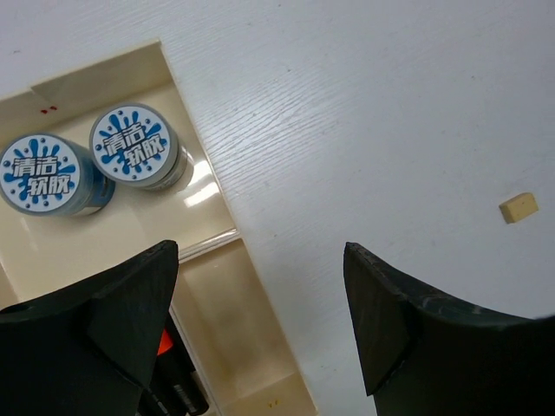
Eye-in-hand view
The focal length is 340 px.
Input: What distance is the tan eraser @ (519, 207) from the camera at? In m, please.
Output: about 0.364 m
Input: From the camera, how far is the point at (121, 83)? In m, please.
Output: about 0.298 m
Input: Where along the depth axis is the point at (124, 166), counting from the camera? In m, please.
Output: about 0.260 m
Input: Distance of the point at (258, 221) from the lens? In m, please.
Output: about 0.346 m
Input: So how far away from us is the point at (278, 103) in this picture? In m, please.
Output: about 0.346 m
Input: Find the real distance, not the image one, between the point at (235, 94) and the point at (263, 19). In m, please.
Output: about 0.082 m
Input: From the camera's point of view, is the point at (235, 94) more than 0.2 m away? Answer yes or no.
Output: yes
